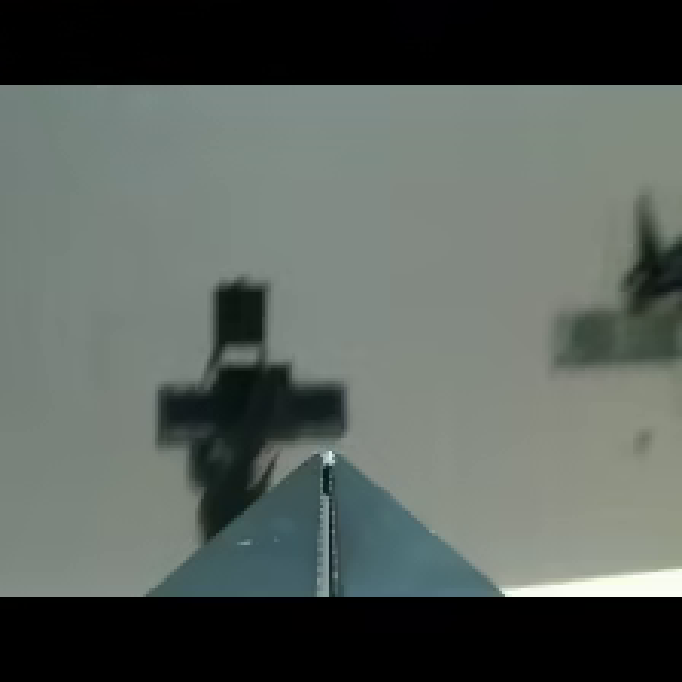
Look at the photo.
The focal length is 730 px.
Estimate the camera's range to the point at (576,580). [inches]
13.0 in
What's the z-distance of the point at (586,162) from the camera? [inches]
12.7 in
Range to the point at (196,351)? [inches]
12.2 in
